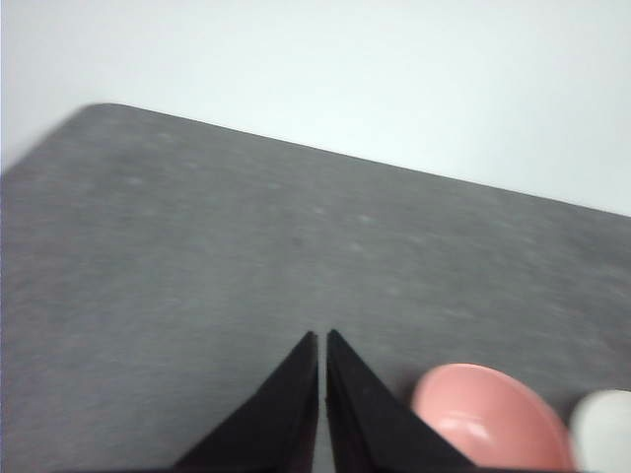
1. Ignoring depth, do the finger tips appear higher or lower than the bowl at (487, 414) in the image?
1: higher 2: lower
1
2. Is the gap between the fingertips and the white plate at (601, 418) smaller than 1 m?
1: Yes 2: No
1
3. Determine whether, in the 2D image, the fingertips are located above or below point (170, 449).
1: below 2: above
2
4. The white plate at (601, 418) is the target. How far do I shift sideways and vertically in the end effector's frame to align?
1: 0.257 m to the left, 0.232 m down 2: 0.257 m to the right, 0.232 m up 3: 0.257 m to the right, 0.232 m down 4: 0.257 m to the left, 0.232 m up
3
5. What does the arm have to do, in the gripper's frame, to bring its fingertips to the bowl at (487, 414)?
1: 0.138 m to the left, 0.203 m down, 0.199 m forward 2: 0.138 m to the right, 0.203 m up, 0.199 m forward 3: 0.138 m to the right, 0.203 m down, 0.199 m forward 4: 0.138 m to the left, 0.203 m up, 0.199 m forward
3
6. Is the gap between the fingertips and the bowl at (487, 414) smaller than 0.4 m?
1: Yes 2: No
1
